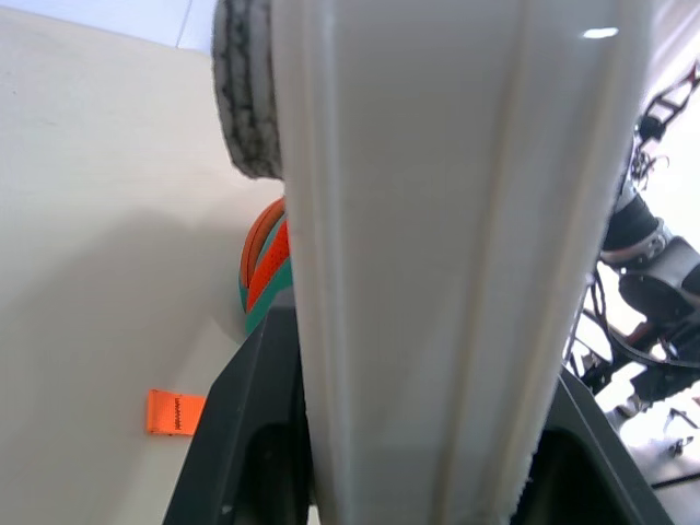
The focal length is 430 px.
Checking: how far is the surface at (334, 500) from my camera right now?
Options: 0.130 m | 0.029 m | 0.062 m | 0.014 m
0.062 m
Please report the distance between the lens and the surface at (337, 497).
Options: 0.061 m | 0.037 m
0.061 m
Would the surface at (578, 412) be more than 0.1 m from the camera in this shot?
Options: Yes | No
No
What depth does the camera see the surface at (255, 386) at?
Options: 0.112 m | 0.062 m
0.062 m
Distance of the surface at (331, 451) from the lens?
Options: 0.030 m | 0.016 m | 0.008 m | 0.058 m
0.058 m
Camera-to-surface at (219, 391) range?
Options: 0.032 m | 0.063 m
0.063 m
